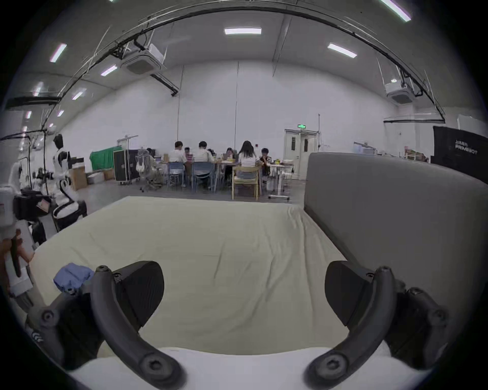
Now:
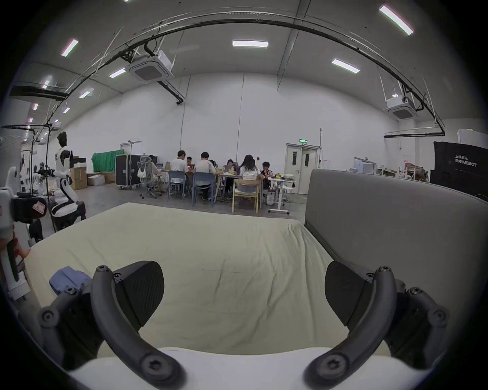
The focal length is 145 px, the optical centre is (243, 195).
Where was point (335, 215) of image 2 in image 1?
[333, 198]
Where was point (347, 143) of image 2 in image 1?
[346, 128]
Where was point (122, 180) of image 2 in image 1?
[121, 176]
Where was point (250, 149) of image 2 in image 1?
[247, 135]
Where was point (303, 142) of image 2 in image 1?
[301, 127]
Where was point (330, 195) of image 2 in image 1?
[327, 177]
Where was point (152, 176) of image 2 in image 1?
[150, 169]
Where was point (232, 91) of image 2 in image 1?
[227, 79]
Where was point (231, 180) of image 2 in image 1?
[230, 168]
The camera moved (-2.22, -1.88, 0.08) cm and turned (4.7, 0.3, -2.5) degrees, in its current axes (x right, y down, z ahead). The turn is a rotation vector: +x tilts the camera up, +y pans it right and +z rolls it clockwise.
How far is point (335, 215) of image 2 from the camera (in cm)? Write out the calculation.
Same point in image 1: (333, 198)
Lens distortion: too large to triangulate
Depth by eye ≈ 77.1 cm
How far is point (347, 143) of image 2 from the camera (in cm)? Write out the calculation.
Same point in image 1: (346, 128)
Lens distortion: too large to triangulate
Depth by eye ≈ 566.8 cm
